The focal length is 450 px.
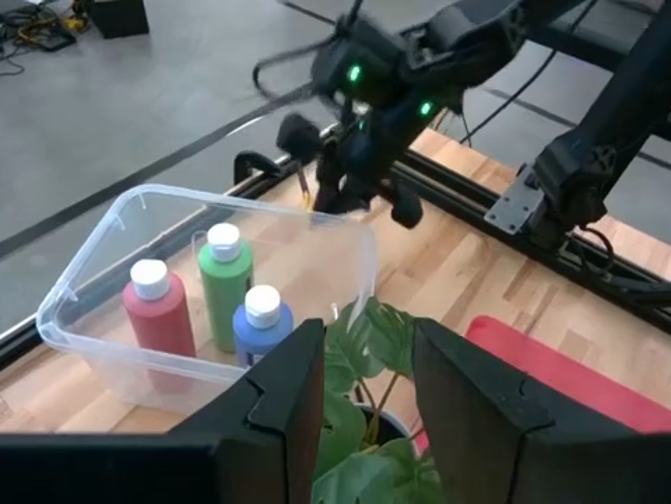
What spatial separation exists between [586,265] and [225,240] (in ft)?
1.634

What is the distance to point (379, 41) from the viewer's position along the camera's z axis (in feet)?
1.300

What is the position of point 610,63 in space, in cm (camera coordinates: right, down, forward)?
(52.6, -36.1, 87.1)

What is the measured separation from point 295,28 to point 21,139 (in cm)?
187.2

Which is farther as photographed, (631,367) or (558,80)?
(558,80)

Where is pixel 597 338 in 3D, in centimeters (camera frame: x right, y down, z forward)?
(32.7, 10.7, 56.6)

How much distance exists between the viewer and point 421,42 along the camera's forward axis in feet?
1.382

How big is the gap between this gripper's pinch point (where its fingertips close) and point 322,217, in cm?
33.6

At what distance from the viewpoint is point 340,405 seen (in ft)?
0.785

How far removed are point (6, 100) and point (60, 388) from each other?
2.472 metres

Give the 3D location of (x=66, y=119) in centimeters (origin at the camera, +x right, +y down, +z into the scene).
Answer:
(-133.6, -65.6, 221.4)

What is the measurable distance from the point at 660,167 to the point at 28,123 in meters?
3.230

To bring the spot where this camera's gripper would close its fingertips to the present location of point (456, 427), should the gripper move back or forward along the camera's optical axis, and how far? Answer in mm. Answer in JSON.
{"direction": "back", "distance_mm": 31}

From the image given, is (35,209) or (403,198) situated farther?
(35,209)

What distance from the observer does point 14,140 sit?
2.067 m

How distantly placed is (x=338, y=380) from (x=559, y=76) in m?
3.171

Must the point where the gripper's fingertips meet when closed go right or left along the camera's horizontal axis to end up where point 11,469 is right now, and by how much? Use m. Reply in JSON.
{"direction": "left", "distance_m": 0.034}

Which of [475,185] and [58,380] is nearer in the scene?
[58,380]

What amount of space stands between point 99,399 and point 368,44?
1.403 ft

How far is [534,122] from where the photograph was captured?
2.536 metres

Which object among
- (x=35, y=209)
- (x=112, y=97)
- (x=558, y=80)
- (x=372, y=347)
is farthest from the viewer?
(x=558, y=80)

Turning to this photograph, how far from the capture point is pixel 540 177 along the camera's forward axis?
600mm

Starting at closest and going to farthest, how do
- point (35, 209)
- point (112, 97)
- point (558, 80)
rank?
point (35, 209) → point (112, 97) → point (558, 80)

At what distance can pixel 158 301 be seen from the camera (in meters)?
0.368

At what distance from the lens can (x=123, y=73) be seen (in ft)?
8.359

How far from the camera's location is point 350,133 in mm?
491

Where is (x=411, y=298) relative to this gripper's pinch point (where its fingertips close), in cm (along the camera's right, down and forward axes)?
(8.8, 3.9, 46.7)
